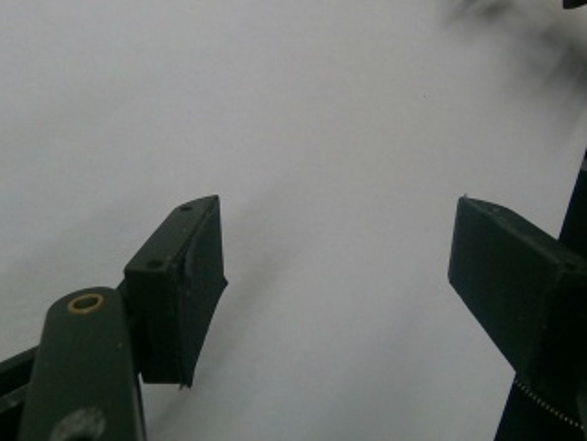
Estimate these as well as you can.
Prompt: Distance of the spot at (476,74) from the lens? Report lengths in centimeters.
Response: 28.4 cm, roughly.

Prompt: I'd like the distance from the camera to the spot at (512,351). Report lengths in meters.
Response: Its depth is about 0.080 m.

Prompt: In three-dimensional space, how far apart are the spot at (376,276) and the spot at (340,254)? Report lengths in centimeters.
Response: About 1.9 cm apart.

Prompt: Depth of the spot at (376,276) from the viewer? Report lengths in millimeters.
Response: Around 176 mm.

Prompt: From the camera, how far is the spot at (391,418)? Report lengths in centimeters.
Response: Close to 15.0 cm.

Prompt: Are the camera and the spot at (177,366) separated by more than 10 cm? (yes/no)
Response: No

